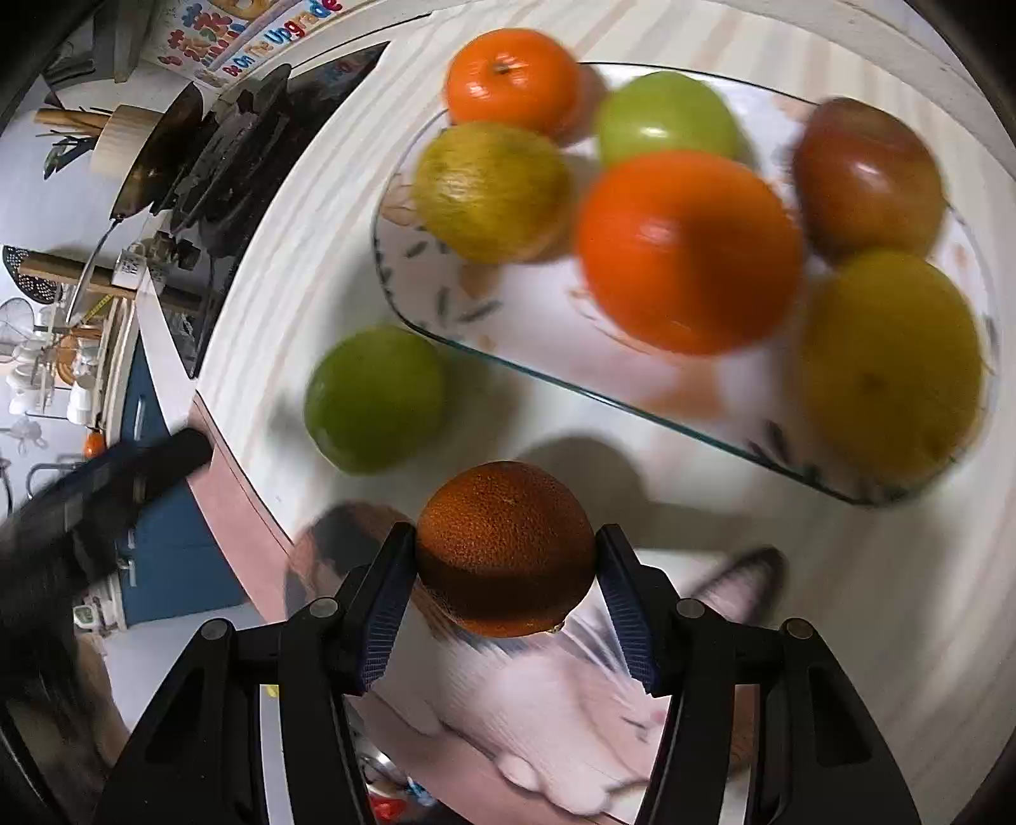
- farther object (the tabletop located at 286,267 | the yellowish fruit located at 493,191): tabletop
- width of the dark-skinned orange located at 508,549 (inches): 1.9
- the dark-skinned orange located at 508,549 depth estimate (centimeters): 9.3
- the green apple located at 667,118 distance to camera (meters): 0.082
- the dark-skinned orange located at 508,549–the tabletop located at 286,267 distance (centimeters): 26.2
